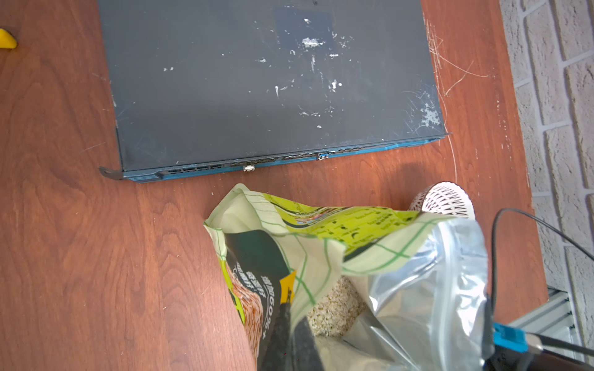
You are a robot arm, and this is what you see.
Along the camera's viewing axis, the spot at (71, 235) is 21.2 cm out.
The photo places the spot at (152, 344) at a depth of 22.7 cm.
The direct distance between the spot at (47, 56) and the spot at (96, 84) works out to 4.7 cm.
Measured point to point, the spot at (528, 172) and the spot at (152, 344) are 77.7 cm apart.
